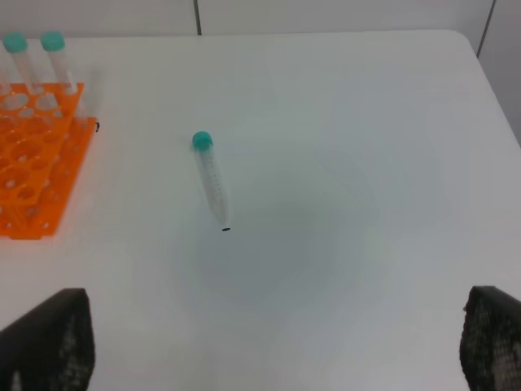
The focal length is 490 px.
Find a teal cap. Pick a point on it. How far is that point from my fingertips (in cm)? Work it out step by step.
Where the fingertips would meet: pixel (277, 324), depth: about 12.0 cm
Teal cap: pixel (53, 42), depth: about 50.0 cm
Forward = object depth - fingertip depth = 50.0 - 12.0 = 38.0 cm
Right of the fingertips: about -21.2 cm
Down from the fingertips: about -18.8 cm
Distance = sqrt(forward^2 + right^2 + down^2) = sqrt(38.0^2 + (-21.2)^2 + (-18.8)^2) = 47.4 cm
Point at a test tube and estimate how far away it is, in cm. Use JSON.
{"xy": [15, 42], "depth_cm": 49.5}
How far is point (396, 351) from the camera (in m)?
0.384
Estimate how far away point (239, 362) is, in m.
0.382
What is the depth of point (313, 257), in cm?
44.6
